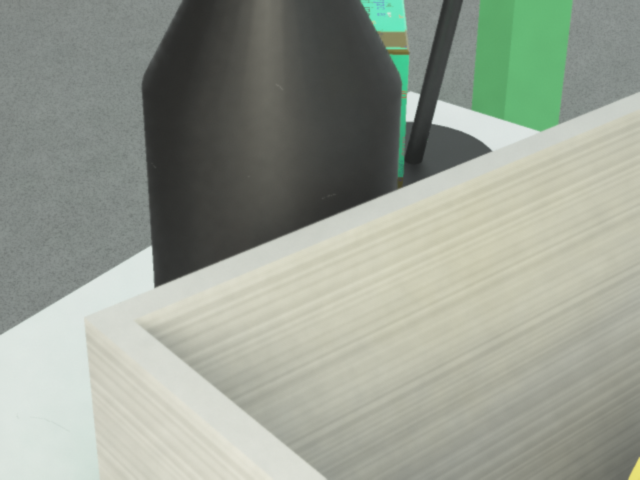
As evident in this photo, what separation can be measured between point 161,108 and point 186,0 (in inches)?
1.42

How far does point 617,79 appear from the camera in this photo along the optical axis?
2.828m

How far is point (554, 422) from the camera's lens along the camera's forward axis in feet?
1.658

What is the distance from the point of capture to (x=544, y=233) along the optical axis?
1.467 ft

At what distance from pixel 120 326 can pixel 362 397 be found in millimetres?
107

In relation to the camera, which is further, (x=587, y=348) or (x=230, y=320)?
(x=587, y=348)

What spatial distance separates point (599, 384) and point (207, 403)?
0.247 m

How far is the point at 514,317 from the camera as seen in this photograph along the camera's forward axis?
45.7 cm

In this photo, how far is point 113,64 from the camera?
2.865 m

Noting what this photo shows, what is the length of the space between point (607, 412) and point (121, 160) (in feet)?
6.635

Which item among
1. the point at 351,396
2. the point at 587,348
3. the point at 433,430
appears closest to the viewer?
the point at 351,396

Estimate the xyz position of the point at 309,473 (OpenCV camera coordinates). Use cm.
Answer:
(-0.2, 5.2, 29.0)

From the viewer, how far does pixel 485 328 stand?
44.8cm

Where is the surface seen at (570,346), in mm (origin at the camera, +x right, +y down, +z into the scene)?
(94, 40, 489)

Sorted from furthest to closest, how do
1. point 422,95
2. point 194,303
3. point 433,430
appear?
1. point 422,95
2. point 433,430
3. point 194,303

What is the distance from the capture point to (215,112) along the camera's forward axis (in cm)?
40.8

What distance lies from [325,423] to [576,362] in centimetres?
12.9

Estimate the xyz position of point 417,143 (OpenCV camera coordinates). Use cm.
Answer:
(6.3, -6.2, 84.4)

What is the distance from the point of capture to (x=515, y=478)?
50.4 centimetres

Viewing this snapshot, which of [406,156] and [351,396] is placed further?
[406,156]

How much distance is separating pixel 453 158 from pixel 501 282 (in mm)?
424

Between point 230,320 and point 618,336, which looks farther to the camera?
point 618,336

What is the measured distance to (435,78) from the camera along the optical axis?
81.7 centimetres
